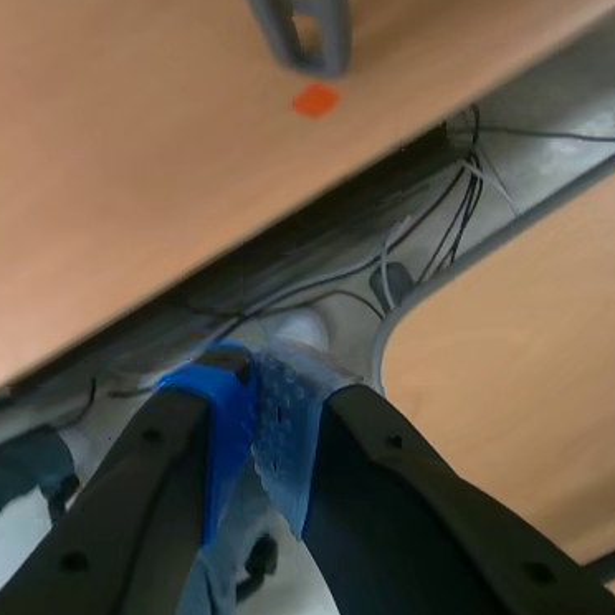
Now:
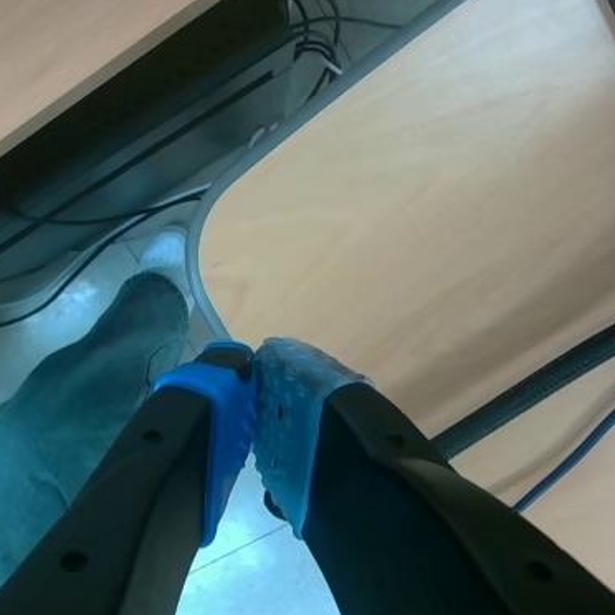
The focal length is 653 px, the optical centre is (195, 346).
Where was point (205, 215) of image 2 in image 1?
[389, 332]
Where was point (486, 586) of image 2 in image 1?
on the gripper
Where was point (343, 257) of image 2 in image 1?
[519, 375]
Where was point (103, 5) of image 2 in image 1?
[306, 148]
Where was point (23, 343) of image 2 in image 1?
hidden
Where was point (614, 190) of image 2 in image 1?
out of view
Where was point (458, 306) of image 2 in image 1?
out of view
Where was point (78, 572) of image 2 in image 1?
on the gripper
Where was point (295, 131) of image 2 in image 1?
[478, 261]
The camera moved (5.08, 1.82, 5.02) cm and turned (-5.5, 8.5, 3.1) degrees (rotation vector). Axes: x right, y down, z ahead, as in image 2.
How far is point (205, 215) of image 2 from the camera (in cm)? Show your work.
In image 1: (389, 332)
Lens distortion: small
With the camera's turn undone = (389, 332) rotated by (5.5, -8.5, -3.1) degrees = (286, 263)
Disparity in x = 286 - 205 = 81 px
Pixels from centre = 286 - 195 = 91 px
Depth = (focal length * move right - pixels from centre * move ahead) / disparity = (653 * 5.08 - 91 * 5.02) / 81 = (3317.24 - 456.82) / 81 = 2860.42 / 81 = 35.3 cm
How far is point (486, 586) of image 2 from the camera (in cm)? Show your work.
In image 1: it moves with the camera, so can't triangulate
Depth by eye ≈ 6.4 cm
